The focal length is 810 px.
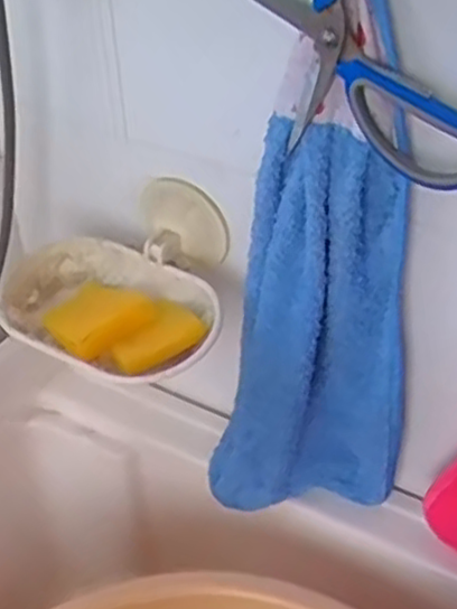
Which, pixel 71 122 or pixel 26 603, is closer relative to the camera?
pixel 71 122

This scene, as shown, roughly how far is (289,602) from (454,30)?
0.362 m

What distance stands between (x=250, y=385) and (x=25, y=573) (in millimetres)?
348

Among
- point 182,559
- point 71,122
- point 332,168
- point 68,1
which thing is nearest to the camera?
point 332,168

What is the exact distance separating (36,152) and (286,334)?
0.760 ft

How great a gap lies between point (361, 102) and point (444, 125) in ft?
0.144

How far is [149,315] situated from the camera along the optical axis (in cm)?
49.3

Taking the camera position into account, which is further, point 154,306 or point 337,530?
point 337,530

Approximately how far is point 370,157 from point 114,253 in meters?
0.196

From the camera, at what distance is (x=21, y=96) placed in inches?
22.00

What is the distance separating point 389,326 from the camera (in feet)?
1.583

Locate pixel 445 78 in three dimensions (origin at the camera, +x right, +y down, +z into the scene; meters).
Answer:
(0.136, -0.142, 0.500)

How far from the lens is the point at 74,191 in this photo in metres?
0.585

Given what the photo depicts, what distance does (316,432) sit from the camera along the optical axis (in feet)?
1.872

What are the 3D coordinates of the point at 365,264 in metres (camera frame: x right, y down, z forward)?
(0.080, -0.023, 0.471)

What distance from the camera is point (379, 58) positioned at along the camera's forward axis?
388mm

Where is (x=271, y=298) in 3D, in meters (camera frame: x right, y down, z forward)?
(0.026, -0.004, 0.483)

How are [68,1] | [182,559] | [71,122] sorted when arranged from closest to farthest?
[68,1], [71,122], [182,559]

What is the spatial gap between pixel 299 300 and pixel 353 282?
0.109 feet

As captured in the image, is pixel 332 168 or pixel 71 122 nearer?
pixel 332 168

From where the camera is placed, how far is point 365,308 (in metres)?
0.484

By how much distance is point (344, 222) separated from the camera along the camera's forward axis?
442mm

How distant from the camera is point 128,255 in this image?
534 mm
